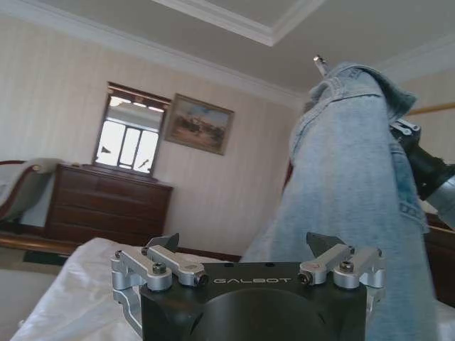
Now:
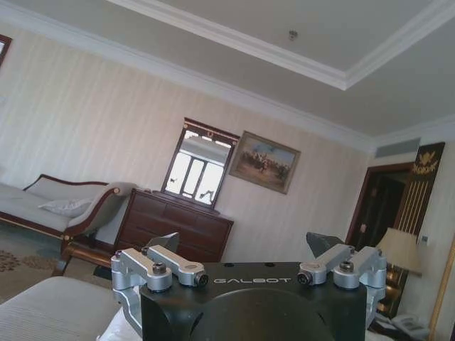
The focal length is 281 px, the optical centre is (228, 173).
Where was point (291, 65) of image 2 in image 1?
[216, 20]
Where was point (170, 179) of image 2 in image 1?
[104, 150]
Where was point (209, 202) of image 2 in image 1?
[147, 171]
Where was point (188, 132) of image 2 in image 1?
[113, 98]
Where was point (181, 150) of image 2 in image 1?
[108, 119]
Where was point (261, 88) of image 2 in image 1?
[188, 46]
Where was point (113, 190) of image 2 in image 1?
[32, 167]
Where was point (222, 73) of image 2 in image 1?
[144, 30]
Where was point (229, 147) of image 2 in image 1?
[161, 112]
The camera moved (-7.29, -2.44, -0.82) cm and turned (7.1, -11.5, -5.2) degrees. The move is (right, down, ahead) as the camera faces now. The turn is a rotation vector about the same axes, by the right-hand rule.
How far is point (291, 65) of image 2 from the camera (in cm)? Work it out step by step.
Match in image 1: (216, 20)
Lens distortion: small
With the camera's turn undone = (216, 20) rotated by (-7.1, 11.5, 5.2) degrees = (284, 63)
Parallax in x = 284 - 291 = -7 px, too small to triangulate
Depth by eye ≈ 270.4 cm
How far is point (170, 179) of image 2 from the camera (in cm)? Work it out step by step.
Match in image 1: (104, 150)
Lens distortion: small
With the camera's turn undone = (104, 150) rotated by (-7.1, 11.5, 5.2) degrees = (168, 177)
Parallax in x = 168 - 170 = -2 px, too small to triangulate
Depth by eye ≈ 343.9 cm
